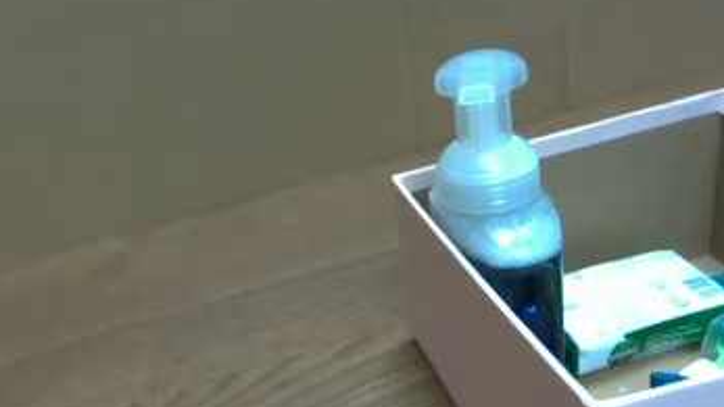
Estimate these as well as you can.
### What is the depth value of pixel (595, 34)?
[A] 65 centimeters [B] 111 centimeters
[A]

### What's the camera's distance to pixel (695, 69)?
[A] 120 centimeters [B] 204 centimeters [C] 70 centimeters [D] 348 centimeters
[C]

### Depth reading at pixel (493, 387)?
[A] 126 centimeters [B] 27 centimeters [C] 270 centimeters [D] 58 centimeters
[B]

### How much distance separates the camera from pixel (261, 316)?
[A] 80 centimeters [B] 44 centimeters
[B]

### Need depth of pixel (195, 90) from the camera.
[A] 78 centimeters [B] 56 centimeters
[B]

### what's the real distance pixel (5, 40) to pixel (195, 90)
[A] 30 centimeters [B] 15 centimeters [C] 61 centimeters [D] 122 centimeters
[B]

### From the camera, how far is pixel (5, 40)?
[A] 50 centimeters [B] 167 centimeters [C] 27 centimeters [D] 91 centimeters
[A]

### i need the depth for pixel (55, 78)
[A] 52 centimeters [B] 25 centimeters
[A]

